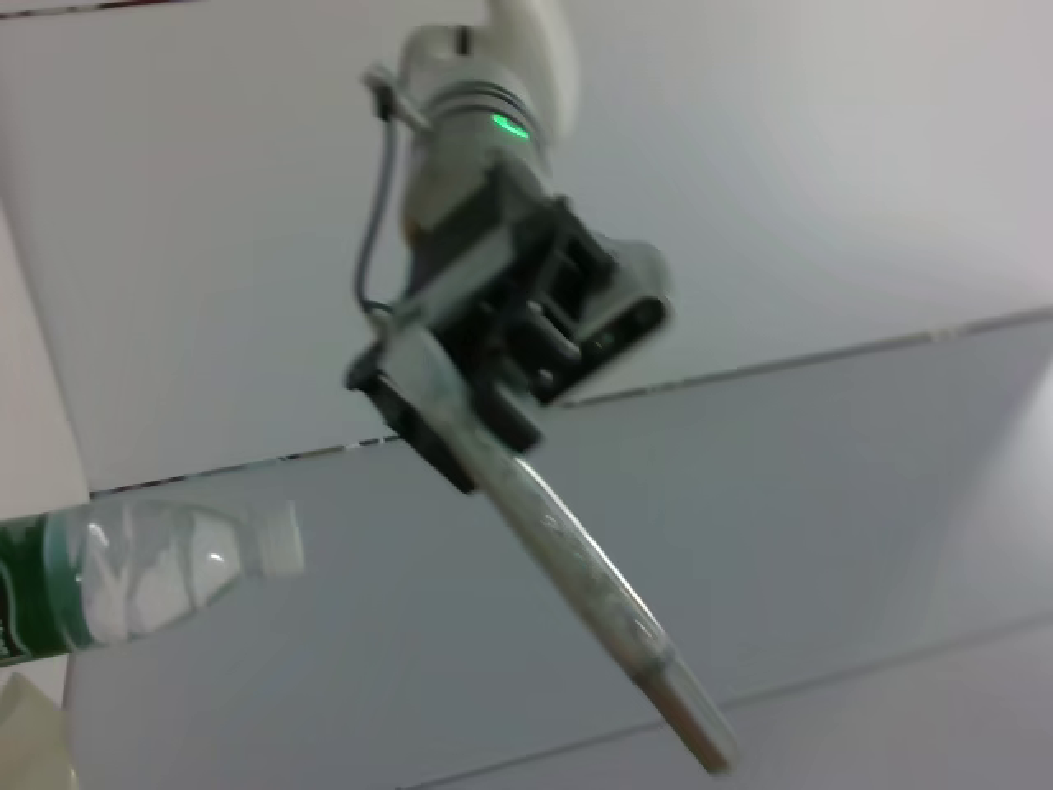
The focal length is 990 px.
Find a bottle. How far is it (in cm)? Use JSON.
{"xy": [107, 571], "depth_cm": 39.5}
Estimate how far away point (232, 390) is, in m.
0.893
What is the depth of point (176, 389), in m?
0.879
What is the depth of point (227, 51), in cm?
78.0
